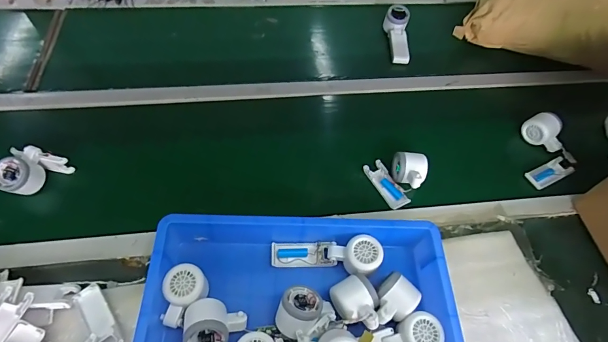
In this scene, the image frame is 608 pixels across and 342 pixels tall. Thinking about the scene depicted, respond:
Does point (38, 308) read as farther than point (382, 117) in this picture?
No

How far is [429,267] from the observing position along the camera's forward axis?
568 mm

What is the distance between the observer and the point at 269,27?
0.937 m

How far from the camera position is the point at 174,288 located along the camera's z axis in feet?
1.660

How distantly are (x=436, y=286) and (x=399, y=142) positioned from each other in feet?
1.181

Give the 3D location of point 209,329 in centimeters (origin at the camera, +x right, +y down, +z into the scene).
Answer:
(-12.4, 20.9, 47.7)

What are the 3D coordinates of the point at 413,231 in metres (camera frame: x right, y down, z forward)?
(0.176, 0.097, 0.583)

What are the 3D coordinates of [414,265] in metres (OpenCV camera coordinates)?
(0.184, 0.158, 0.608)

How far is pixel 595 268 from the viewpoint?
0.635 m

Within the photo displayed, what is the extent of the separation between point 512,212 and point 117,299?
69.0 cm

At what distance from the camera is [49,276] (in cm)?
54.9

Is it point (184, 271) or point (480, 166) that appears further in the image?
point (480, 166)

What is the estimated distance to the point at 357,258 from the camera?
558 mm

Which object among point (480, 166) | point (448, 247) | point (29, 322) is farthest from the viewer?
point (480, 166)

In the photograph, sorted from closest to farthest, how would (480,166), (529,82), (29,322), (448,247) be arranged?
(29,322) < (448,247) < (480,166) < (529,82)

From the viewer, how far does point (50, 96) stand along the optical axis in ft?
2.538

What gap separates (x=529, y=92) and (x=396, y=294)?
24.63 inches

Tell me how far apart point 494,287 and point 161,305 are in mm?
518

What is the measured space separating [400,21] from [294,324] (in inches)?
30.62

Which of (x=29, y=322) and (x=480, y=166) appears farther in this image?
(x=480, y=166)

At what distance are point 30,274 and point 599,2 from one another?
122.2 centimetres

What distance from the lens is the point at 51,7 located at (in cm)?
93.3

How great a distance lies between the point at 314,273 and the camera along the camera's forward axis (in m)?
0.590
